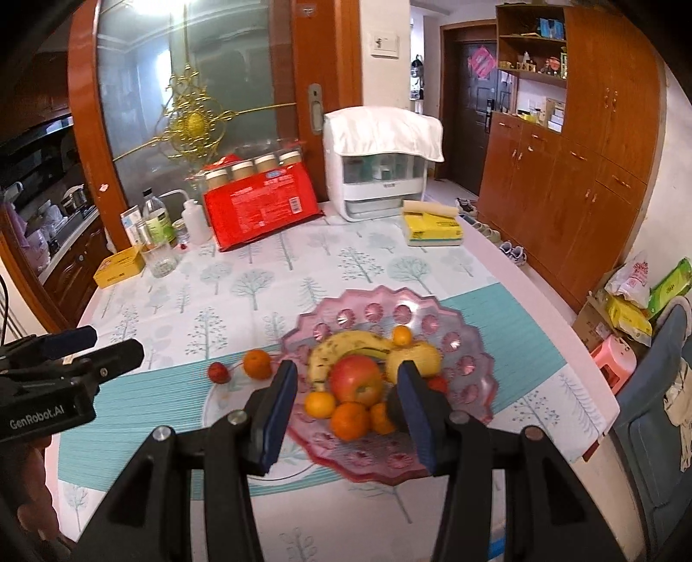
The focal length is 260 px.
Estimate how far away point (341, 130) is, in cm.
50.1
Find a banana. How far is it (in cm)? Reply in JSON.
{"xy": [363, 342], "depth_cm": 35.8}
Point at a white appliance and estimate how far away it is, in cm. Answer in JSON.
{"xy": [378, 151], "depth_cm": 53.4}
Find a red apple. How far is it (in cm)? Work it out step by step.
Position in the image: (354, 375)
Opposite edges: (329, 374), (383, 385)
Apparent size = sqrt((383 - 329)^2 + (385 - 374)^2) = 55 px
True size ≈ 6.8 cm
Depth = focal length * true size / apparent size = 260 * 6.8 / 55 = 32.1 cm
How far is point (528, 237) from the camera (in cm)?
168.4
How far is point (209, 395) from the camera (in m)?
0.341
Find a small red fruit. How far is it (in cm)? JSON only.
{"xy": [217, 371], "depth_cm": 34.4}
